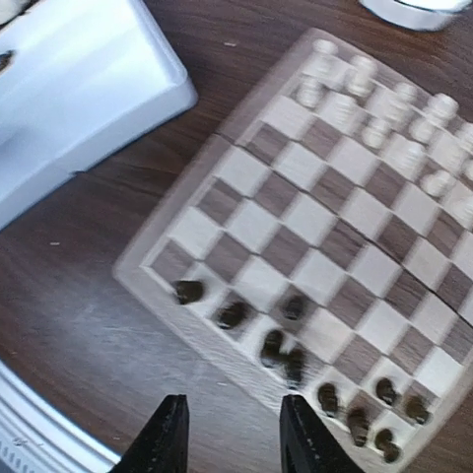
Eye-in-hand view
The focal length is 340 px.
Input: I want to touch the white tray at (96, 76). How should I move, in my own frame (inches)? Leave out the unit. Positive means right and up and forward.
Output: [-5.9, 4.6, 11.9]
Input: Left or right of the claw is the board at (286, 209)?
Output: right
Input: Report the distance the board lies ahead of the fingertips along the gripper's heading. (in inches) Leave out the unit.
Output: 6.6
